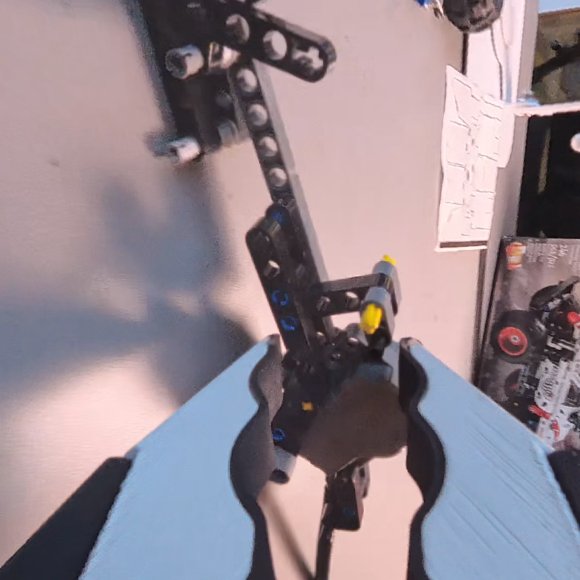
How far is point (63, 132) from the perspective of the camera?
0.126 meters

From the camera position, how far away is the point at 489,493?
0.256ft

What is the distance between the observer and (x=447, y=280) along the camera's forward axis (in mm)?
383

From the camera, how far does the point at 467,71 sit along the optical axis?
36.6cm

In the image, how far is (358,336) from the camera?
14.9 centimetres

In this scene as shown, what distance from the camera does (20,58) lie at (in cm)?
11.9
